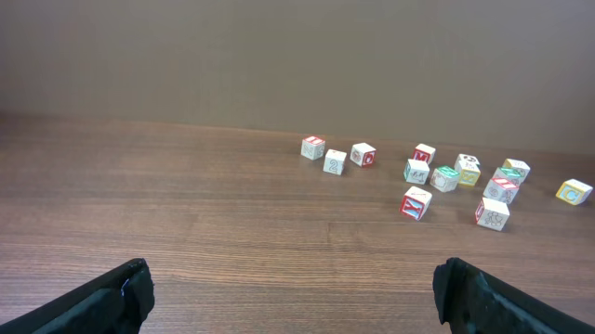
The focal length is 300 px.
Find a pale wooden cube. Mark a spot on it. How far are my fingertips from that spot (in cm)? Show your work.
Where the fingertips would meet: pixel (295, 274), depth ≈ 9.5 cm
Pale wooden cube: pixel (416, 172), depth ≈ 48.5 cm
Forward = object depth − fingertip depth = 48.5 − 9.5 = 39.0 cm
Right of the fingertips ≈ 19.0 cm
Down from the fingertips ≈ -2.7 cm
Straight-line distance = √(forward² + right² + down²) = √(39.0² + 19.0² + (-2.7)²) = 43.5 cm
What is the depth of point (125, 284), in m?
0.082
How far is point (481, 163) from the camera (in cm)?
59.0
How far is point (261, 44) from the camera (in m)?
0.536
